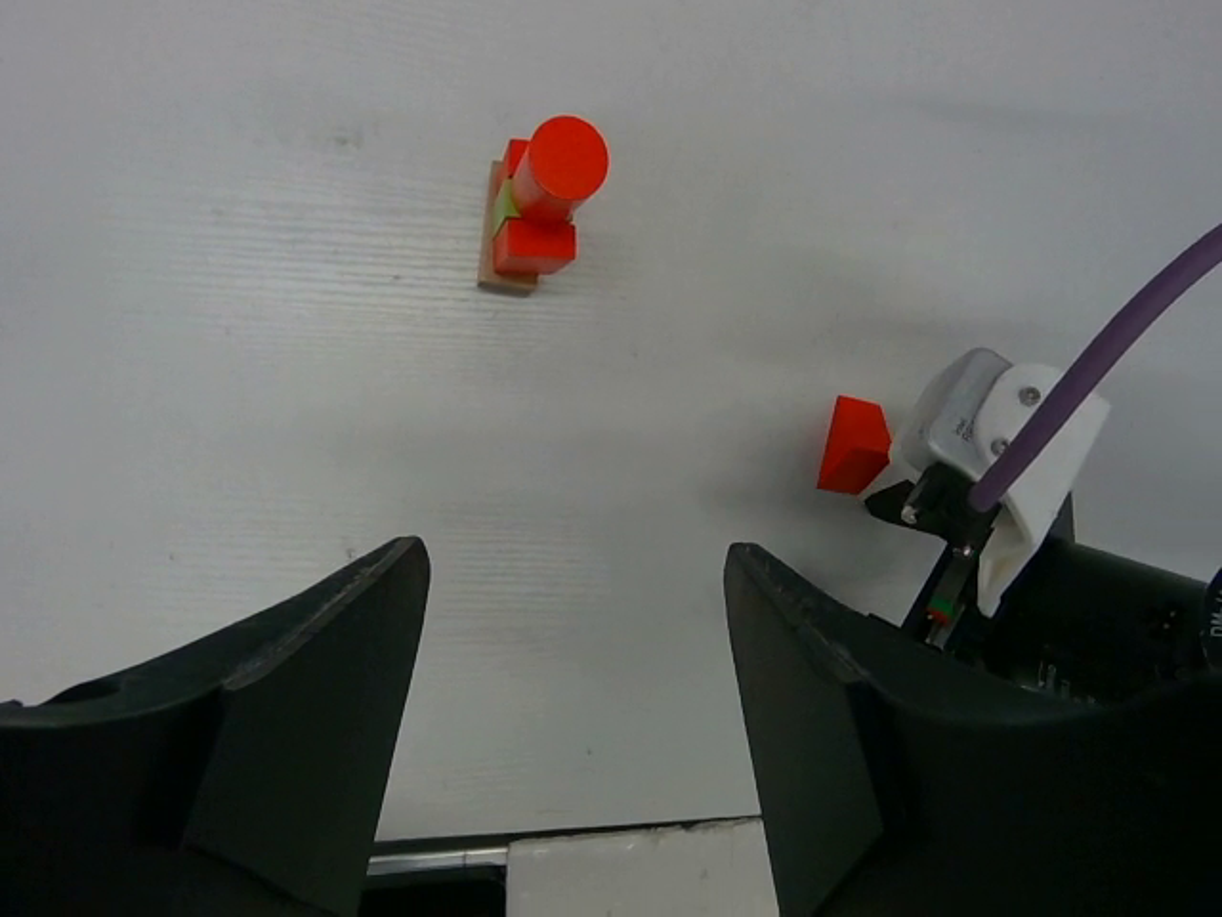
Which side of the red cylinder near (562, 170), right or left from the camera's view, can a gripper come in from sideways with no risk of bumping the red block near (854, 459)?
left
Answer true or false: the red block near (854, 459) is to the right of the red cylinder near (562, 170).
true
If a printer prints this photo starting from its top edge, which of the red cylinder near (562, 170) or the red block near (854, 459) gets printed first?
the red cylinder
